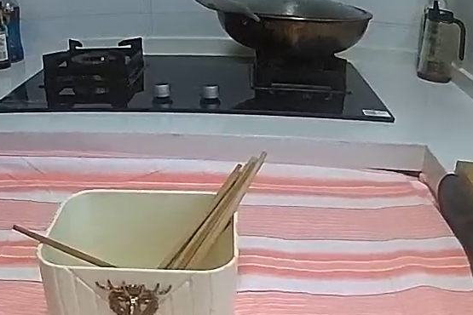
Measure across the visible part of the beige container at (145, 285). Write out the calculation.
True span ~ 15.4 cm
Edges: (43, 282), (236, 288)
Span in the image = sqrt((236 - 43)**2 + (288 - 282)**2) = 193 px
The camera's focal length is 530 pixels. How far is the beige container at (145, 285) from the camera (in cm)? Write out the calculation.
Depth = focal length * true span / span in the image = 530 * 15.4 / 193 = 42.3 cm
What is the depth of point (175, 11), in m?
1.281
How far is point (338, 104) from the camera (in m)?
0.933
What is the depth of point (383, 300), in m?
0.531
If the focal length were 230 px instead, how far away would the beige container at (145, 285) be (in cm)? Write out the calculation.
Depth = focal length * true span / span in the image = 230 * 15.4 / 193 = 18.4 cm
